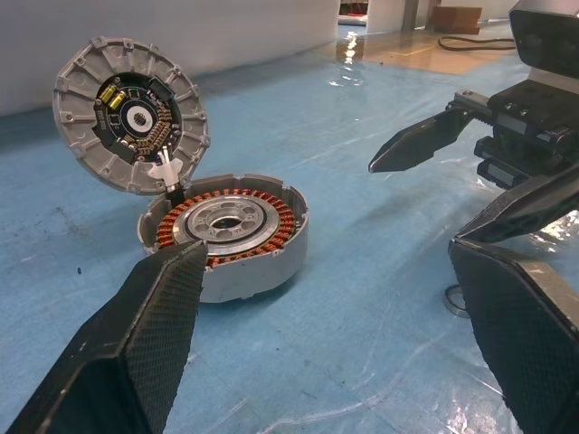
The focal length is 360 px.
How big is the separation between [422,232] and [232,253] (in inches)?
5.37

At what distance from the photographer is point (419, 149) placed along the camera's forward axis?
228mm

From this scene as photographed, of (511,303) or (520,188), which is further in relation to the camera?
(520,188)

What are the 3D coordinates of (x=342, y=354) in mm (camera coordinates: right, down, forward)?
(24, 62, 166)

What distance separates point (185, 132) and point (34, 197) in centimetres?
17.0

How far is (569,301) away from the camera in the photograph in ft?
0.213

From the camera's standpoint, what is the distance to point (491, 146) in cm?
21.8

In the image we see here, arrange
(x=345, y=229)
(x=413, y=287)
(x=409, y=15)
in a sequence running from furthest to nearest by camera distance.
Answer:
(x=409, y=15) → (x=345, y=229) → (x=413, y=287)

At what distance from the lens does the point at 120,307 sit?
0.218 feet

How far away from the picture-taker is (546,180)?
0.587ft

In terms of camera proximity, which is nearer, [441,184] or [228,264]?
[228,264]

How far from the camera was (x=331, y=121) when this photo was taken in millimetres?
436

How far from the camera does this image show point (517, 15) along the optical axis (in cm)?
17.9

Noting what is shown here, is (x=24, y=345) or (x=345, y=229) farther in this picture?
(x=345, y=229)

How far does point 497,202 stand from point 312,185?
0.497ft

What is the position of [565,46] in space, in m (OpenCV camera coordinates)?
(0.135, -0.086, 0.171)

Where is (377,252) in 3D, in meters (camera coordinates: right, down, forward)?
(0.056, 0.020, 0.227)

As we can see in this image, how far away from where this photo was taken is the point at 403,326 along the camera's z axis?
0.178 metres

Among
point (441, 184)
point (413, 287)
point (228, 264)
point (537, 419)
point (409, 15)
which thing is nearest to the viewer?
point (537, 419)

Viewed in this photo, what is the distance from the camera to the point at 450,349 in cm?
16.6

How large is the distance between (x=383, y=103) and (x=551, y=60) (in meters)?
0.321

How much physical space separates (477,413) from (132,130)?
0.221 metres
